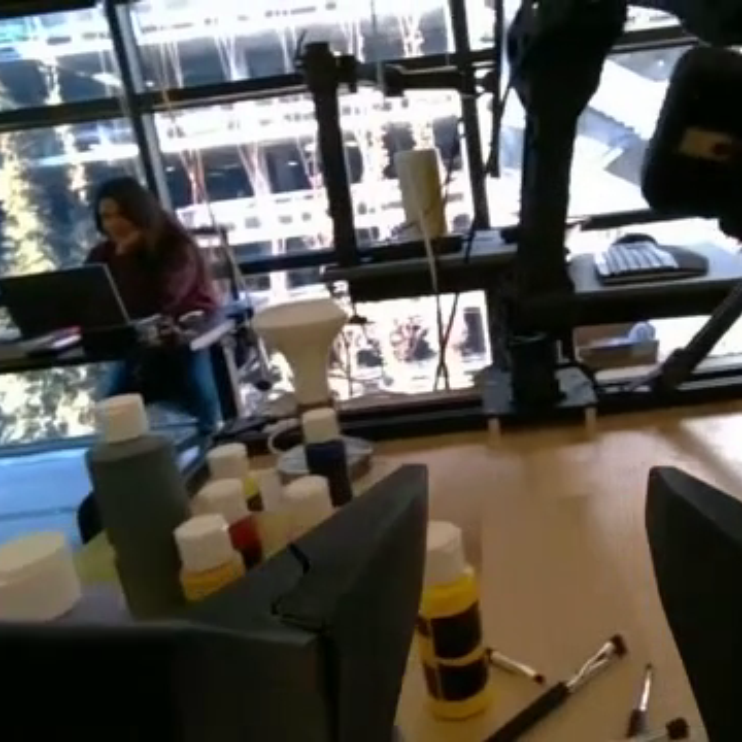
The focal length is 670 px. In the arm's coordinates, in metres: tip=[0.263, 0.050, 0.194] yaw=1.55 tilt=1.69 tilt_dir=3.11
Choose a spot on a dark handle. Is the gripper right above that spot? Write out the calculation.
Dark handle: pixel (553, 699)
Going straight down, the gripper lands: below the image
Offset right in the image ≈ 0.008 m
Offset up in the image ≈ 0.193 m
Image right, in the arm's axes = (cos(yaw), sin(yaw)) = (cos(1.55), sin(1.55)) = (0.021, 1.000)
Image up, in the arm's axes = (-sin(yaw), cos(yaw)) = (-1.000, 0.021)
Move = offset right * image right + offset up * image up = 0.008 * (0.021, 1.000) + 0.193 * (-1.000, 0.021) = (-0.193, 0.012) m
New position = tip + move = (0.263, 0.050) + (-0.193, 0.012) = (0.070, 0.062) m
Length of the move = sqrt((-0.193)^2 + 0.012^2) = 0.193 m
Lined up (within 0.02 m)? 0.193 >= 0.02, so no
